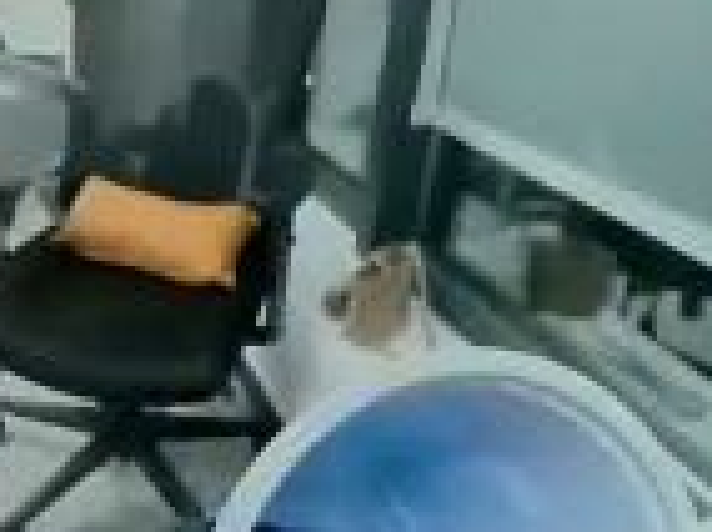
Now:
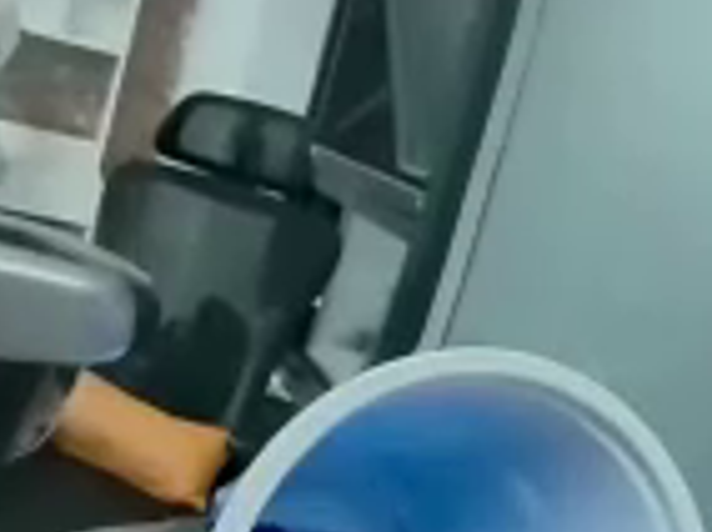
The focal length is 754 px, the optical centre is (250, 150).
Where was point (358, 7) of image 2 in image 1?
out of view
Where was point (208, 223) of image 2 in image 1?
[185, 4]
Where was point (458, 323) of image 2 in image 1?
[451, 68]
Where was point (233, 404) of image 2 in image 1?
[242, 183]
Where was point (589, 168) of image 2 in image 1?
out of view
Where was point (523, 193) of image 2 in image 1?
out of view
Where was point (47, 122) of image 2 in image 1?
out of view
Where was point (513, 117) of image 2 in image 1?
out of view
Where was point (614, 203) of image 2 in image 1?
out of view
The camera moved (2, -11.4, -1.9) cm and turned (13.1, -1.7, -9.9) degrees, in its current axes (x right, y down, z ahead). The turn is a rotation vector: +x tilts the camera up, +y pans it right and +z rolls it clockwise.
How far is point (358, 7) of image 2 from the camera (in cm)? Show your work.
In image 1: out of view, so can't triangulate
Depth ~ 245.7 cm
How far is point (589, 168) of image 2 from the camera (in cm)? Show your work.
In image 1: out of view, so can't triangulate
Depth ~ 135.7 cm
